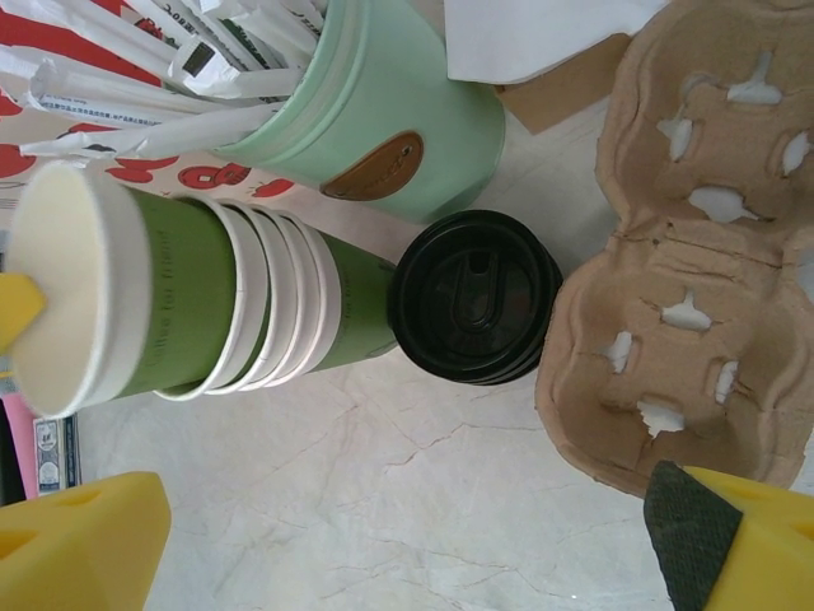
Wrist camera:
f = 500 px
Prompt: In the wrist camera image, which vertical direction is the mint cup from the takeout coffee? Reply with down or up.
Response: Up

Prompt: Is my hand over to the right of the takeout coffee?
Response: No

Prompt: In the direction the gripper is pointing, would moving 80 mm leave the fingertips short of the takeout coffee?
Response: Yes

